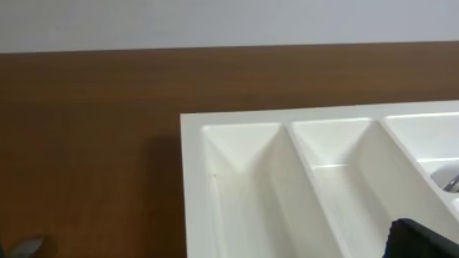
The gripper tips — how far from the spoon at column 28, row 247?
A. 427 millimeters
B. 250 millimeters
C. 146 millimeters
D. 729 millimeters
B
